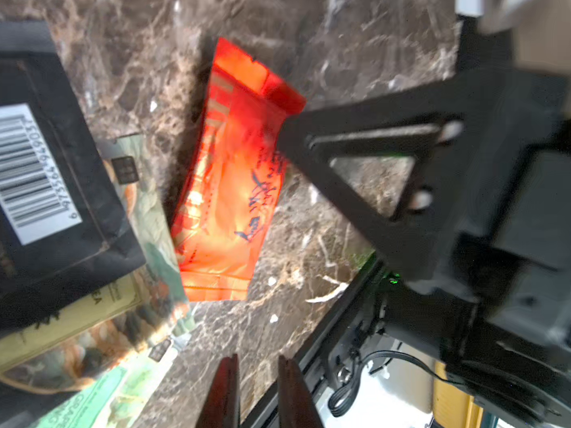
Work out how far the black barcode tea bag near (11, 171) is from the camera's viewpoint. Roughly 0.078 m.
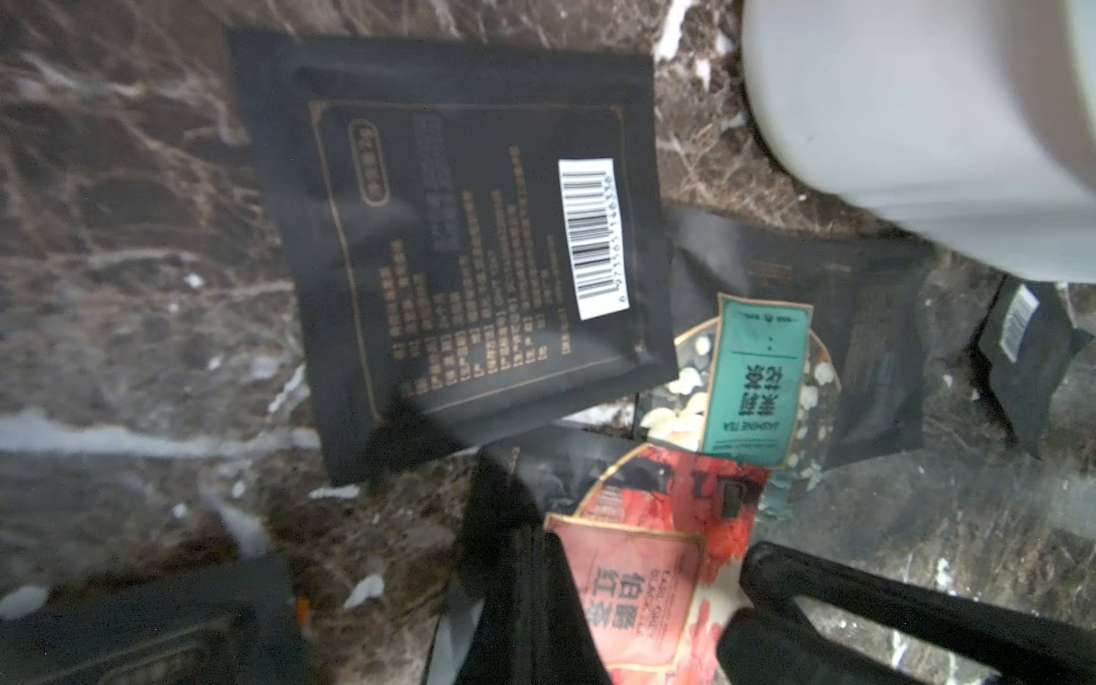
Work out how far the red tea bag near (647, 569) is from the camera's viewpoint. Roughly 0.101 m.
